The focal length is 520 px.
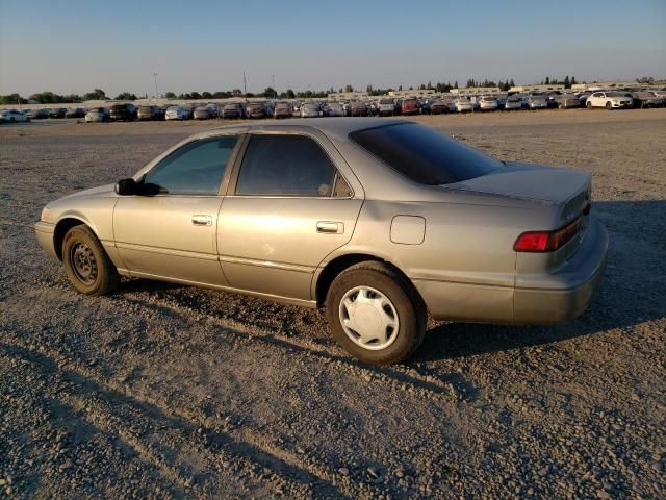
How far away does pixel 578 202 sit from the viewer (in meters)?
3.24

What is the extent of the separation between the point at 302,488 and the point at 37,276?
4405mm

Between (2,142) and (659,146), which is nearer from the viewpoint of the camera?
(659,146)

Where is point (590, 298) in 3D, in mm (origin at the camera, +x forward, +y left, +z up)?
(3100, -1540, -289)

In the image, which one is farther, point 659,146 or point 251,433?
point 659,146

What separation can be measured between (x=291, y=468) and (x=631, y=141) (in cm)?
1654

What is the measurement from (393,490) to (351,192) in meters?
1.82

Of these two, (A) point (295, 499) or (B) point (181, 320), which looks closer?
(A) point (295, 499)

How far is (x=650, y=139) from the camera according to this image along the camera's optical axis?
16000mm

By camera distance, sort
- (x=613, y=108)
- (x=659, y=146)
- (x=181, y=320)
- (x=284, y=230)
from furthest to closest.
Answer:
(x=613, y=108)
(x=659, y=146)
(x=181, y=320)
(x=284, y=230)

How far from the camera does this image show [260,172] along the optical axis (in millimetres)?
3869

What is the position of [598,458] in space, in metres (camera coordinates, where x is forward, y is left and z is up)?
(2.48, -1.27, -1.00)

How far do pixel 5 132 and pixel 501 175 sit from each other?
4088 cm

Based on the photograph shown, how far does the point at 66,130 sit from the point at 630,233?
128 feet

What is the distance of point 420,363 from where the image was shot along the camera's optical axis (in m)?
3.47

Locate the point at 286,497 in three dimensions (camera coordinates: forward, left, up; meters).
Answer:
(2.32, 0.21, -1.11)

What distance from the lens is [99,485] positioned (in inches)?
96.0

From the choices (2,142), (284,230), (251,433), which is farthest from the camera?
(2,142)

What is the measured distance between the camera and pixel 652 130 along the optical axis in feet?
62.0

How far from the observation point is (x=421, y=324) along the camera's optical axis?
10.8 ft

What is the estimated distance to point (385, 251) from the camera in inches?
127

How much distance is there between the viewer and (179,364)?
359 centimetres

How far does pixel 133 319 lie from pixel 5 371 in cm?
102
